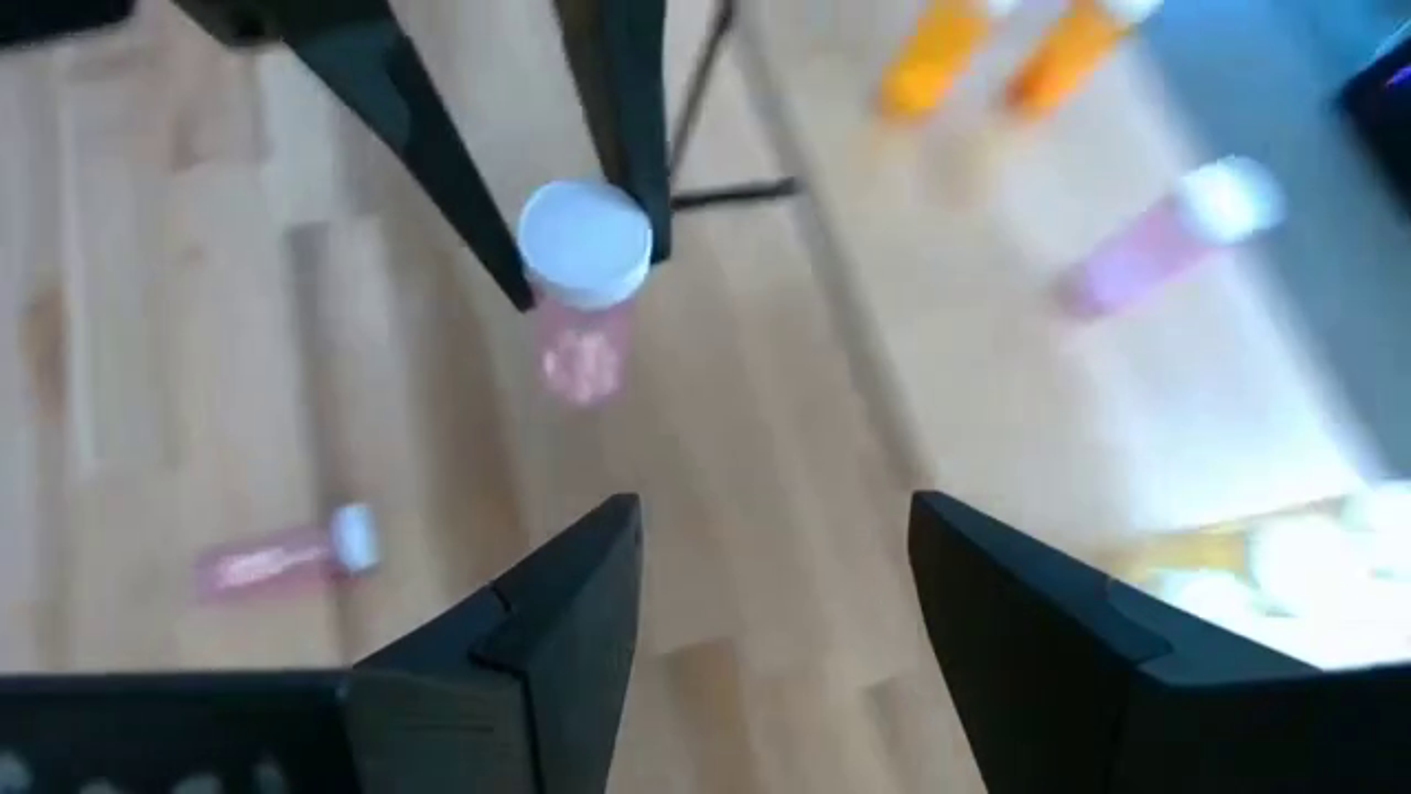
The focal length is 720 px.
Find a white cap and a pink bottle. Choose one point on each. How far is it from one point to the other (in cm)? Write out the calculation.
White cap: pixel (585, 228), depth ≈ 14.8 cm
Pink bottle: pixel (1222, 206), depth ≈ 22.2 cm
Offset across the image ≈ 18.7 cm
Depth offset = 22.2 − 14.8 = 7.4 cm
Total distance = √(offset across the image² + depth offset²) = √(18.7² + 7.4²) = 20.1 cm
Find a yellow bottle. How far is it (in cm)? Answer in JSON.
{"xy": [949, 36], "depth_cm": 25.1}
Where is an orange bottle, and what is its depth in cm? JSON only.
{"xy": [1070, 62], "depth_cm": 28.3}
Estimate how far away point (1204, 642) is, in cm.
6.1
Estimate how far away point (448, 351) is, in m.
0.35
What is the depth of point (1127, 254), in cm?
24.8
